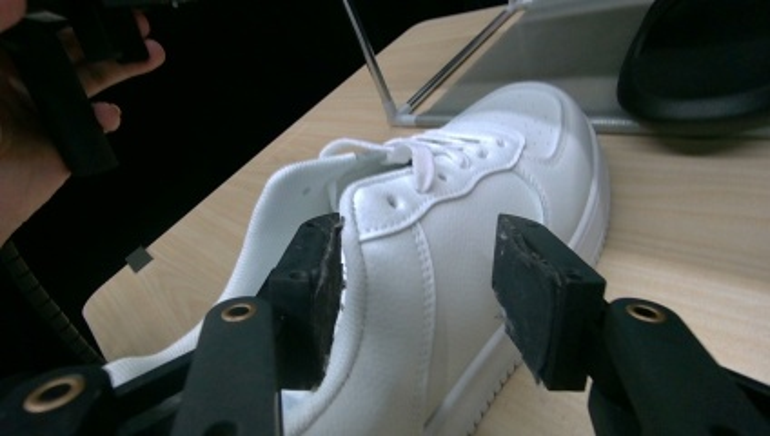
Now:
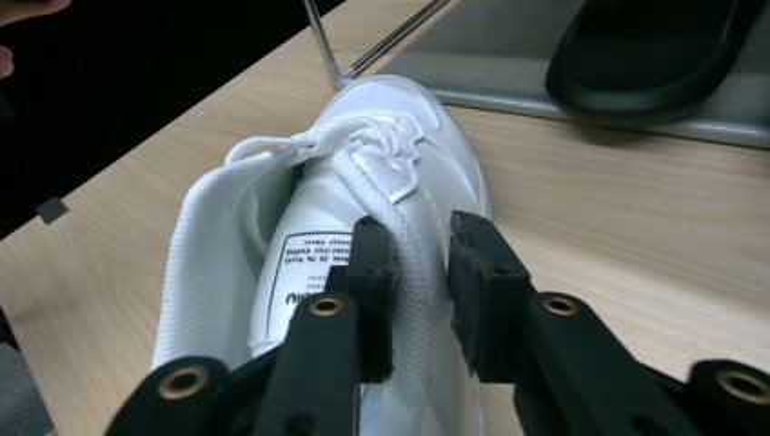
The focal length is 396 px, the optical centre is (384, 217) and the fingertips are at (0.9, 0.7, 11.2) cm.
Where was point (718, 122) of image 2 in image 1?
out of view
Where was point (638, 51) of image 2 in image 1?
[719, 56]
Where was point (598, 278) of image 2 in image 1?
[717, 297]
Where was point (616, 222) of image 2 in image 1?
[726, 235]
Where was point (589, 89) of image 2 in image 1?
[669, 99]
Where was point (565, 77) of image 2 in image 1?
[640, 89]
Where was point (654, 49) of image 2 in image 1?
[738, 52]
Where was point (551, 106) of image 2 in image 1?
[625, 121]
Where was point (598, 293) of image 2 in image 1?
[721, 313]
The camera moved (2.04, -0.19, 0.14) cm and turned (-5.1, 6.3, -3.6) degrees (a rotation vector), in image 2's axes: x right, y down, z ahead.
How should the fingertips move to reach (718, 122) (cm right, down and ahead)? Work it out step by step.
In image 1: out of view, so can't triangulate
Estimated depth ≈ 20.8 cm
Right of the camera ≈ 17.7 cm
Down from the camera ≈ -5.1 cm
Offset = (right, down, depth) - fingertips = (17.7, -5.1, 20.8) - (0.9, 0.7, 11.2) = (16.8, -5.8, 9.6) cm
Between the fingers? no
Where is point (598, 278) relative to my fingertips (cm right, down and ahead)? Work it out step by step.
In image 1: (717, 297)
Lens distortion: small
Corrected for the turn = (717, 297) rotated by (5.1, -6.3, 3.6) degrees = (641, 274)
Shift in x = 641 - 598 = 43 px
Pixels from centre = 641 - 384 = 257 px
Depth = (focal length · move right - pixels from centre · move ahead) / shift = (396 · 2.04 - 257 · 0.14) / 43 = (807.84 - 35.98) / 43 = 771.86 / 43 = 18.0 cm
Right of the camera = (x - centre x) · depth / focal length = (598 - 384) · 18.0 / 396 = 9.7 cm
Down from the camera = (y - centre y) · depth / focal length = (278 - 217) · 18.0 / 396 = 2.8 cm
Offset = (right, down, depth) - fingertips = (9.7, 2.8, 18.0) - (0.9, 0.7, 11.2) = (8.8, 2.1, 6.8) cm
Between the fingers? no
